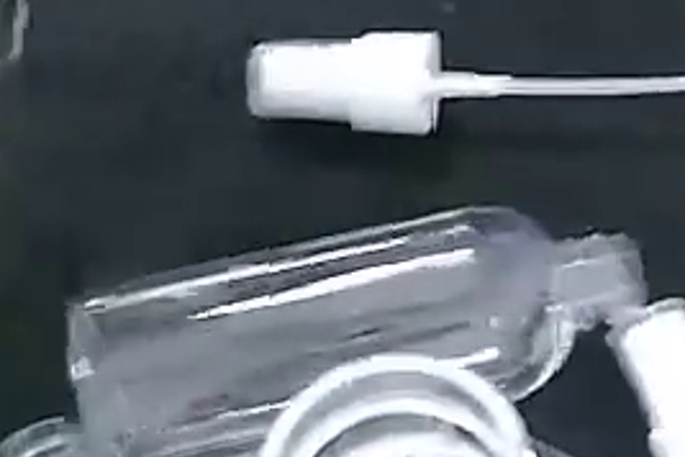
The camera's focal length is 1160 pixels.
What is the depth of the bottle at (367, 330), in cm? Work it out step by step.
Real span ≈ 12.0 cm
Opposite edges: (79, 399), (638, 267)
Span in the image = √((638 − 79)² + (399 − 267)²) = 574 px
Depth = focal length × real span ÷ span in the image = 1160 × 12.0 ÷ 574 = 24.3 cm
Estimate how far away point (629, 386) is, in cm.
25.2
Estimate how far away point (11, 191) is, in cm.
26.9
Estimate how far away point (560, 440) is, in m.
0.25
